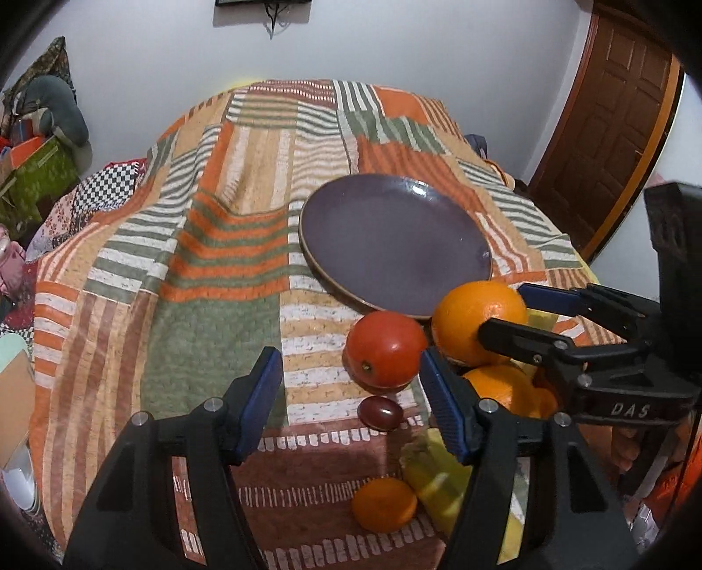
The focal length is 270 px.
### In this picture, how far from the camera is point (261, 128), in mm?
I'd say 356 mm.

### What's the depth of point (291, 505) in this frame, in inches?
About 4.2 in.

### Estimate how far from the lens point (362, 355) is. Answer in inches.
Point (362, 355) sits about 6.0 in away.

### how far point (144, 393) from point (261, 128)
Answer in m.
About 0.389 m.

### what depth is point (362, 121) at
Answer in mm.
The camera is 431 mm from point (362, 121).

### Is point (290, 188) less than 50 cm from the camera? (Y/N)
Y

